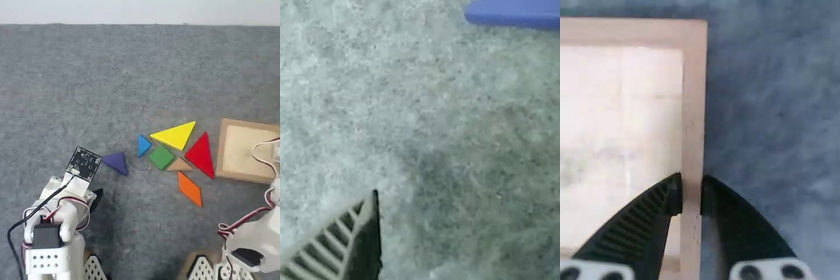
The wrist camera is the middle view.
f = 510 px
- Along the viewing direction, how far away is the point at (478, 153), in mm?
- roughly 141 mm
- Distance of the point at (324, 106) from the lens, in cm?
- roughly 15.8 cm
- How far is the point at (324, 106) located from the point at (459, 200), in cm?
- roughly 5.2 cm
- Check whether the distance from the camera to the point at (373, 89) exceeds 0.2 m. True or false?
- false
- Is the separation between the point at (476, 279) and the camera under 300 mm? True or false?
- true
